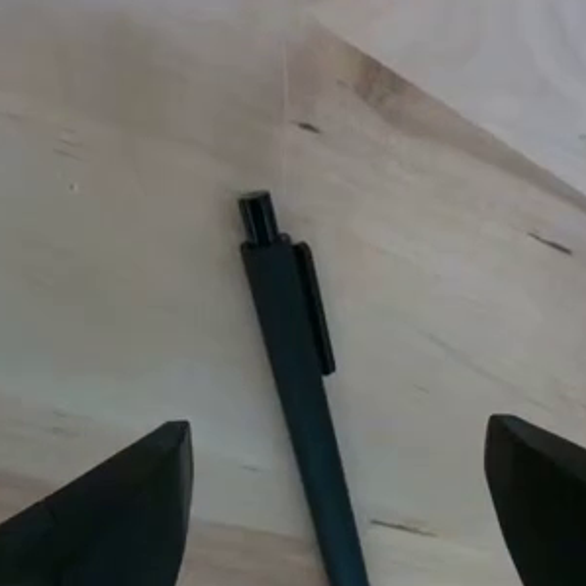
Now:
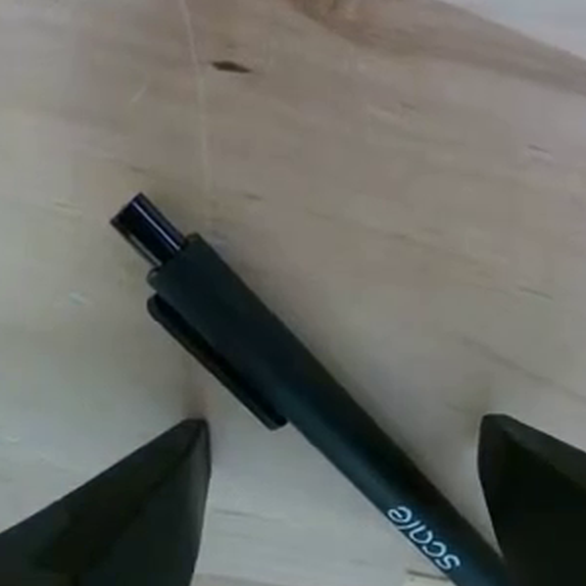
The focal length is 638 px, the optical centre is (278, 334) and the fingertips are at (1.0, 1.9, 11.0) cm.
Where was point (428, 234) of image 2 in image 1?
[417, 256]
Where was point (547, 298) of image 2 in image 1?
[483, 308]
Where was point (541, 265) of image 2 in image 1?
[483, 285]
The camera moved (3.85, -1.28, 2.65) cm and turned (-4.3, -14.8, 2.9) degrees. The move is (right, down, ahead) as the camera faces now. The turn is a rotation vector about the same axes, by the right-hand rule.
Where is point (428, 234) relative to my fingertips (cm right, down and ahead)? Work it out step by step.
Match in image 1: (417, 256)
Lens distortion: small
Without the rotation = (417, 256) rotated by (4.3, 14.8, -2.9) degrees = (602, 184)
Shift in x = 602 − 428 = 174 px
Pixels from centre = 602 − 278 = 324 px
Depth = (focal length × move right − pixels from centre × move ahead) ÷ shift = (638 × 3.85 − 324 × 2.65) ÷ 174 = (2456.3 − 858.6) ÷ 174 = 1597.7 ÷ 174 = 9.2 cm
Right of the camera = (x − centre x) × depth ÷ focal length = (428 − 278) × 9.2 ÷ 638 = 2.2 cm
Down from the camera = (y − centre y) × depth ÷ focal length = (234 − 334) × 9.2 ÷ 638 = -1.4 cm
Offset = (right, down, depth) − fingertips = (2.2, -1.4, 9.2) − (1.0, 1.9, 11.0) = (1.2, -3.3, -1.8) cm
Between the fingers? no
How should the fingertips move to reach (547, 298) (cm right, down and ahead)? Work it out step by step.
Match in image 1: (483, 308)
Lens distortion: small
Without the rotation = (483, 308) rotated by (4.3, 14.8, -2.9) degrees = (685, 237)
Shift in x = 685 − 547 = 138 px
Pixels from centre = 685 − 278 = 407 px
Depth = (focal length × move right − pixels from centre × move ahead) ÷ shift = (638 × 3.85 − 407 × 2.65) ÷ 138 = (2456.3 − 1078.55) ÷ 138 = 1377.75 ÷ 138 = 10.0 cm
Right of the camera = (x − centre x) × depth ÷ focal length = (547 − 278) × 10.0 ÷ 638 = 4.2 cm
Down from the camera = (y − centre y) × depth ÷ focal length = (298 − 334) × 10.0 ÷ 638 = -0.6 cm
Offset = (right, down, depth) − fingertips = (4.2, -0.6, 10.0) − (1.0, 1.9, 11.0) = (3.2, -2.5, -1.0) cm
Between the fingers? no
